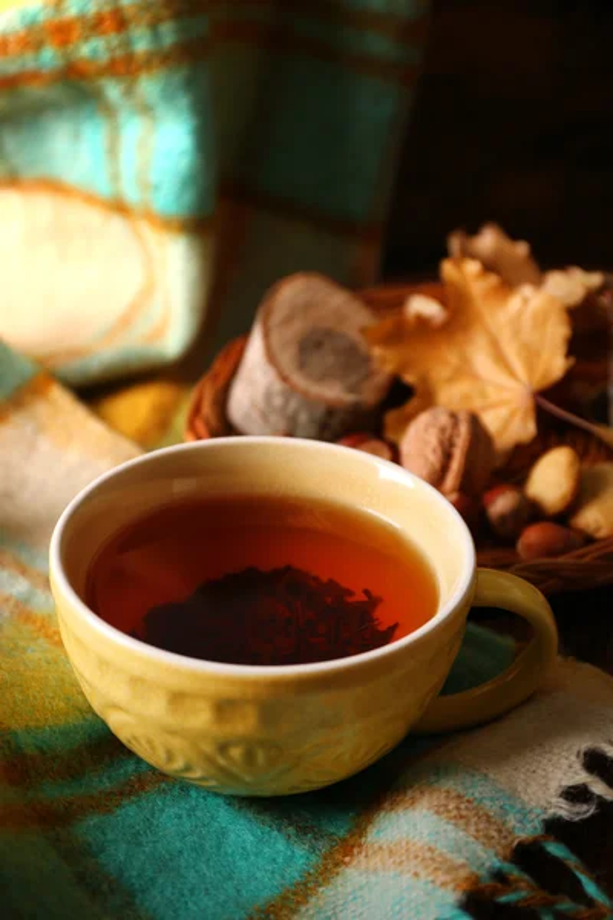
whether the cup handle is farther from the viewer than the cup rim
A: No B: Yes
B

For this image, determine the depth of the yellow ceramic cup.
A: 38.6 cm B: 25.8 cm C: 86.7 cm D: 57.9 cm
A

Please report the distance between the lens and the dried maple leaf at (x=480, y=351).
A: 35.4 cm B: 60.7 cm
B

Find the distance between point (x=173, y=123) and the camera.
A: 64.7 cm B: 504.1 cm C: 254.3 cm D: 128.3 cm
A

distance from camera to point (x=158, y=479)?
A: 28.2 cm B: 46.9 cm C: 17.0 cm D: 77.9 cm
B

